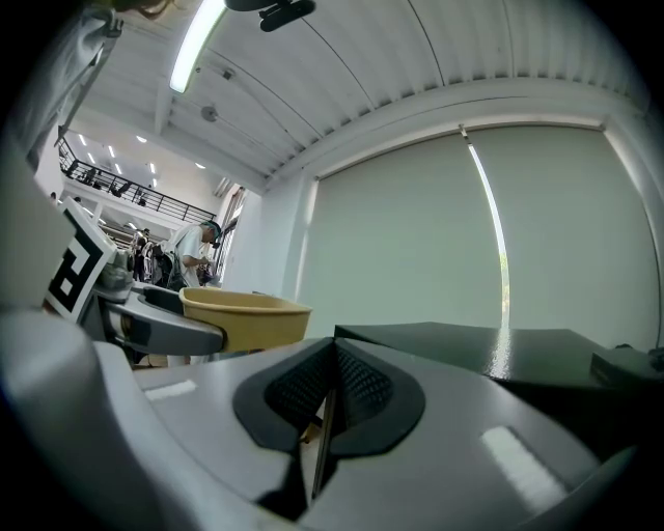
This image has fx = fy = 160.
From where this photo was taken, how far away is the spot at pixel (415, 166), in m? Number only.
1.18
The spot at pixel (334, 141) — depth, in m? Number only.
1.51
Let me check the distance from the spot at pixel (334, 141) to the spot at pixel (370, 121). [m] Number only.
0.46
what depth is the spot at pixel (370, 121) at
[m] Number only.
1.24
